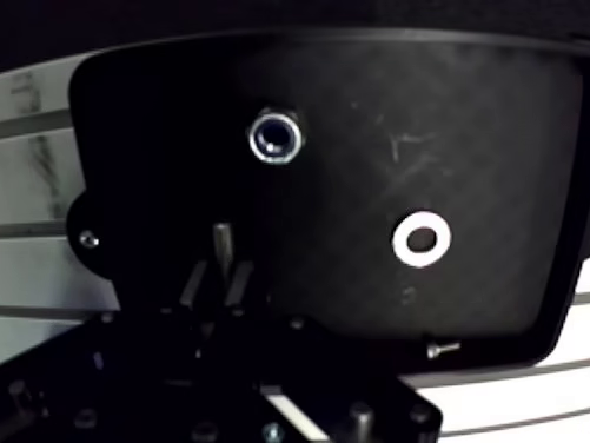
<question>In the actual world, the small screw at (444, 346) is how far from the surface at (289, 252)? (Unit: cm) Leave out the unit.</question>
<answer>8.7</answer>
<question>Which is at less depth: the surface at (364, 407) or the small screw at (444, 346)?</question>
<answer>surface at (364, 407)</answer>
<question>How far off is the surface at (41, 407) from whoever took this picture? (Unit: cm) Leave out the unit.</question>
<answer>10.1</answer>
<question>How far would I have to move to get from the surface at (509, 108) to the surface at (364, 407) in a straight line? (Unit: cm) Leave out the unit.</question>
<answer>12.0</answer>
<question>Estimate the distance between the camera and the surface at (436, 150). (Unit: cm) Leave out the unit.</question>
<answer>16.0</answer>
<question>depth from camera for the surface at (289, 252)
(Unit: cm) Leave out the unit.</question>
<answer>18.2</answer>
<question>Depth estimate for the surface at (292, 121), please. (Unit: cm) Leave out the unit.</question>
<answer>14.7</answer>
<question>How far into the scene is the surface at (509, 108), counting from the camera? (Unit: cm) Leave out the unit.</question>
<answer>15.1</answer>
